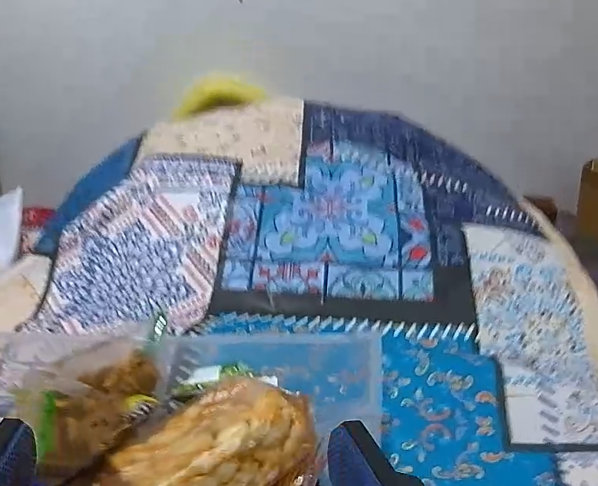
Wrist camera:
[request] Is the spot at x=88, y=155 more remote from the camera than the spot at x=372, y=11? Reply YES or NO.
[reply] YES
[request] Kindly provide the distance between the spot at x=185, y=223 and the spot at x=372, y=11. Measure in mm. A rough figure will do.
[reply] 949
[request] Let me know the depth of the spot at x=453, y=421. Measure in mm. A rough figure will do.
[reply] 272
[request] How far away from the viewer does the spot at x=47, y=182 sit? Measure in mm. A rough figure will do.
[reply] 1488
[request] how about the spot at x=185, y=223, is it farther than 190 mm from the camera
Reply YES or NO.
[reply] YES
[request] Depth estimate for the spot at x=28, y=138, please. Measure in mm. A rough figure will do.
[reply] 1397
